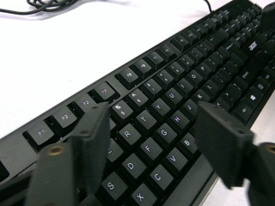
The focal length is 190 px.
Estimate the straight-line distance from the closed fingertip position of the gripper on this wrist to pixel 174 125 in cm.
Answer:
5.0

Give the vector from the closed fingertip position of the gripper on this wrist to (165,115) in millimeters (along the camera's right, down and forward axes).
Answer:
(14, 3, 46)

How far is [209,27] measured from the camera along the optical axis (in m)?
0.239

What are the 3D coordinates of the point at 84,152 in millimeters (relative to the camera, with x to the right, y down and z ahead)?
(-19, 18, 67)

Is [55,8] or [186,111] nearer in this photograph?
[186,111]

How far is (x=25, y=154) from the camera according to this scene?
4.79 inches

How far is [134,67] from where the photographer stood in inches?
6.98

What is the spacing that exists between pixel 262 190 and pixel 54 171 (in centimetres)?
6.7

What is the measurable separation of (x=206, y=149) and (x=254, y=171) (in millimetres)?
26

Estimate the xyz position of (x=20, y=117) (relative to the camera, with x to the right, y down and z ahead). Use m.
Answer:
(-0.095, 0.012, 0.151)

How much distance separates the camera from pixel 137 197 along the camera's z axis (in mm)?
123

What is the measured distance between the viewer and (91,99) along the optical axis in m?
0.149

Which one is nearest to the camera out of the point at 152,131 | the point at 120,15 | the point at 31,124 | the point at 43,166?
the point at 43,166

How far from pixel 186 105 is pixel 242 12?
218 mm

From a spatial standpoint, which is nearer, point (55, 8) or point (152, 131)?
point (152, 131)

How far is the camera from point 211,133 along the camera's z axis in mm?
87

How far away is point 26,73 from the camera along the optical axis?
0.173m

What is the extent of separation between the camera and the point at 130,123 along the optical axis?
152 millimetres

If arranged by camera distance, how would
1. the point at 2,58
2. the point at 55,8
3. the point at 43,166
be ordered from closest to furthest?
the point at 43,166 → the point at 2,58 → the point at 55,8

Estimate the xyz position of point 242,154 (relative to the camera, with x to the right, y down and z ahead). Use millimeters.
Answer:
(40, 19, 70)

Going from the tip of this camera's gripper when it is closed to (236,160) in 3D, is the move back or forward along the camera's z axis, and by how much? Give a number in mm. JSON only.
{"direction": "back", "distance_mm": 42}

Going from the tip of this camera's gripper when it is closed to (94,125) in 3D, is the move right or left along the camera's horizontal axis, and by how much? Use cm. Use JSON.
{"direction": "left", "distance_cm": 2.8}

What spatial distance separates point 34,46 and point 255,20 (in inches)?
12.10

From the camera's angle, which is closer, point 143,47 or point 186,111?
point 186,111

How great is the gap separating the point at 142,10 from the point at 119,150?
21.1cm

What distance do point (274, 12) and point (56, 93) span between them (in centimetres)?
21.3

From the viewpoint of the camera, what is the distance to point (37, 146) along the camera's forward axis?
124mm
